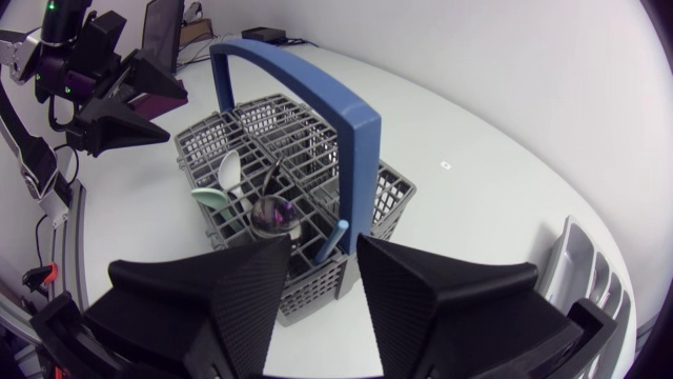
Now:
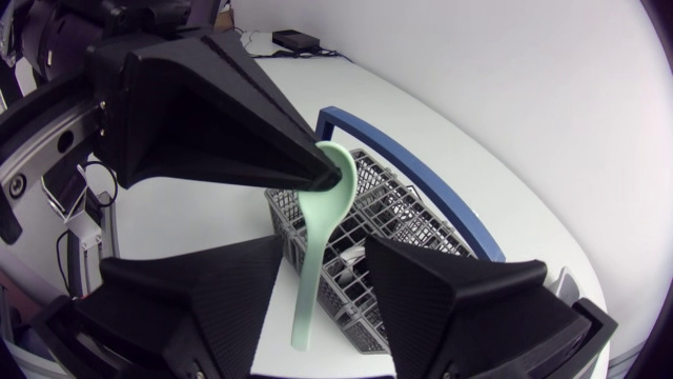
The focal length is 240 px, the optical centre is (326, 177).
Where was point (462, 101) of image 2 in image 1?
[427, 62]
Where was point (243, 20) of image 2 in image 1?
[219, 27]
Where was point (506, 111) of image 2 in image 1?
[475, 62]
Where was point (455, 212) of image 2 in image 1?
[295, 71]
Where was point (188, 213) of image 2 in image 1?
[140, 189]
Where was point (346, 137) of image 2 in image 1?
hidden
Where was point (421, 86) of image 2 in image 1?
[385, 56]
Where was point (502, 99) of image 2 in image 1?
[468, 50]
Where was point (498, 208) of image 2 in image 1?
[478, 162]
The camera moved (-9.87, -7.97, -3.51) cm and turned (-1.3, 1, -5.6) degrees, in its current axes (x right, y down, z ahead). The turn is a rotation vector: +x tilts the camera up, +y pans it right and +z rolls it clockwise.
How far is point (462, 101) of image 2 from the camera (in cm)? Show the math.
Match in image 1: (427, 62)
Lens distortion: too large to triangulate
Estimated depth ≈ 60.2 cm
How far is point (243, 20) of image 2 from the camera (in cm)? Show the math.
Match in image 1: (219, 27)
Lens distortion: too large to triangulate
Estimated depth ≈ 156.9 cm
